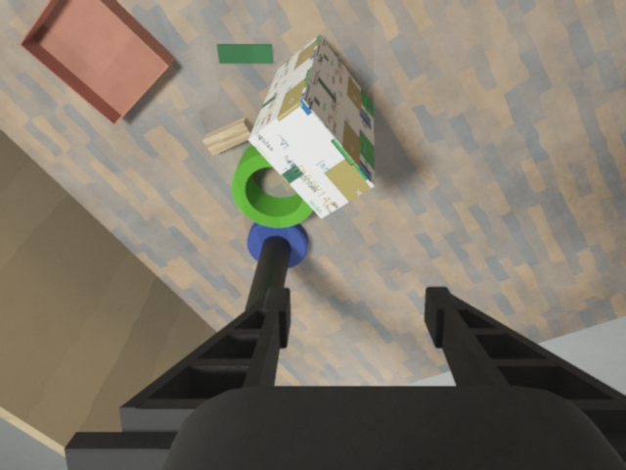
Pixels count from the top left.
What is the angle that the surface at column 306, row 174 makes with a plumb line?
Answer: about 90°
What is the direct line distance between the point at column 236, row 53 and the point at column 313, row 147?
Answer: about 8.5 inches
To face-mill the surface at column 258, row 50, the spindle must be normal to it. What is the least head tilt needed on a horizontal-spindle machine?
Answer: about 87°
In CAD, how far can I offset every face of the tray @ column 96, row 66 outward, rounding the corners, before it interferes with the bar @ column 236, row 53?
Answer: about 2.1 inches
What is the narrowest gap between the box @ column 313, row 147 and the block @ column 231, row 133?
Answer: about 2.9 inches
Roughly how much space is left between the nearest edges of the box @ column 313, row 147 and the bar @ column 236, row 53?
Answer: about 0.3 inches
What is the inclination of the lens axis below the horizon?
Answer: about 53°
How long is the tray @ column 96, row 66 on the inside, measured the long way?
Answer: about 5.1 inches
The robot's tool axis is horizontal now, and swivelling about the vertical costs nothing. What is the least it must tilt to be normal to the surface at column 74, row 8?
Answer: about 90°
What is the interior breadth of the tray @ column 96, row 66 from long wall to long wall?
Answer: about 4.3 inches
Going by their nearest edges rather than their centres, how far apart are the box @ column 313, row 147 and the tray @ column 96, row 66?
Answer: about 4.9 inches
